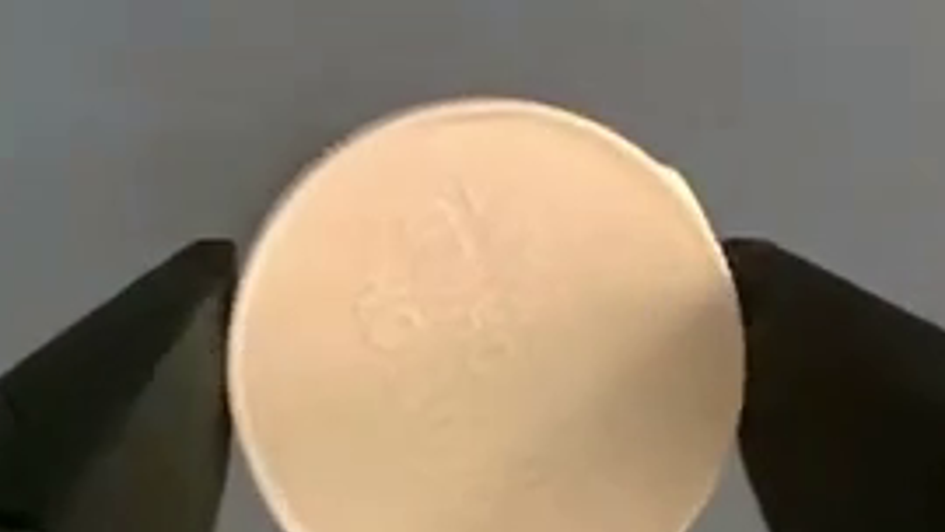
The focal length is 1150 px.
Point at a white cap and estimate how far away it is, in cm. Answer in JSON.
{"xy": [488, 358], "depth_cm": 9.4}
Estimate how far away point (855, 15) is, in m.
0.17
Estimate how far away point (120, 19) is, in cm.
15.7
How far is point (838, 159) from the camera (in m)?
0.17
